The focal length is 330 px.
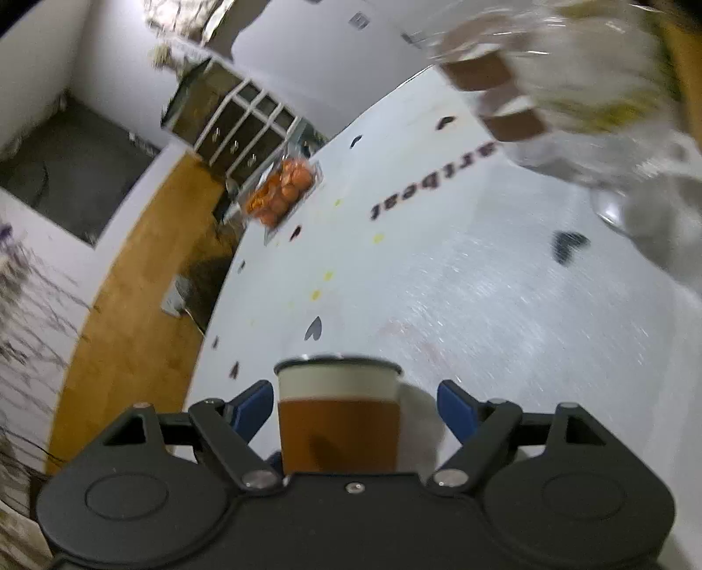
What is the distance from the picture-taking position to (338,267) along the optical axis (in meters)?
0.368

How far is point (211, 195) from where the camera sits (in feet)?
4.680

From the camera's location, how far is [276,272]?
50.7 cm

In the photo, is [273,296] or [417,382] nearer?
[417,382]

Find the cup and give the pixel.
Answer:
(338,421)

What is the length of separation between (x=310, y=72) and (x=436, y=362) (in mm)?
1248

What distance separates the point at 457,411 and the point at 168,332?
1.299 meters

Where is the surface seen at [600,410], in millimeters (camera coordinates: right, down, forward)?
(120, 52, 122)

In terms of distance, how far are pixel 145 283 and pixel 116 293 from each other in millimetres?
129

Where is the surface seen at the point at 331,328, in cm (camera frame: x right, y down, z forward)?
(-2.6, 2.4, 32.4)

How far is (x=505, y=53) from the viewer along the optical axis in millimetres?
99

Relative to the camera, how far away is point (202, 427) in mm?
75

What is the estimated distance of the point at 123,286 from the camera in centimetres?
104.9

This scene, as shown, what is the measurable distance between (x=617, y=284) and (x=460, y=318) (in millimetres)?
109

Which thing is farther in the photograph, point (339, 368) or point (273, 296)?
point (273, 296)

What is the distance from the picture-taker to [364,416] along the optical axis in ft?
0.496

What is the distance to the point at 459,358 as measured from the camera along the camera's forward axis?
7.98 inches

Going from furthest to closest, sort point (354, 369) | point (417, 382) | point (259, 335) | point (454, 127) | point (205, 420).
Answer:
point (259, 335) → point (454, 127) → point (417, 382) → point (354, 369) → point (205, 420)
